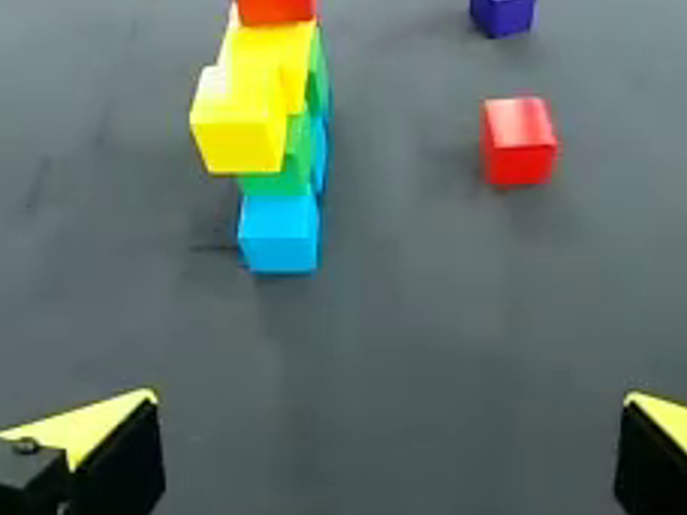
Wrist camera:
Ignoring the half of the frame that the yellow cube at pixel (233,106) is in, which half remains to look at, right or left? Return JSON. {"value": "right"}
After rotating the image 180 degrees, is the yellow cube at pixel (233,106) on the left or right of the red cube at pixel (516,127)? Return JSON. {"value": "right"}
If I tell someone standing where the camera is to look right of the green cube at pixel (293,173) to find the red cube at pixel (516,127), is that correct advice? Return JSON. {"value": "yes"}
